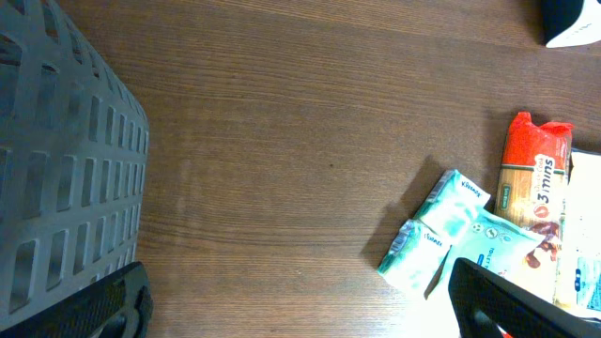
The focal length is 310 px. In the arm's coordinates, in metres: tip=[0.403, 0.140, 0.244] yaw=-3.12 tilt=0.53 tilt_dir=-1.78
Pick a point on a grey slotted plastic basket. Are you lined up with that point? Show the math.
Grey slotted plastic basket: pixel (88, 173)
Spot straight below the gripper: (270, 211)
Gap right in the picture ≈ -0.114 m
Gap up in the picture ≈ 0.034 m
Picture right, in the arm's axes = (cos(yaw), sin(yaw)) = (cos(-3.12), sin(-3.12)) = (-1.000, -0.022)
Picture up, in the arm's axes = (-sin(yaw), cos(yaw)) = (0.022, -1.000)
Move = gap right × picture right + gap up × picture up = -0.114 × (-1.000, -0.022) + 0.034 × (0.022, -1.000) = (0.115, -0.031) m
New position = tip + move = (0.403, 0.140) + (0.115, -0.031) = (0.518, 0.109) m
Length of the move = √(0.115² + (-0.031)²) = 0.119 m
Lined up (within 0.02 m)? 0.119 ≥ 0.02, so no
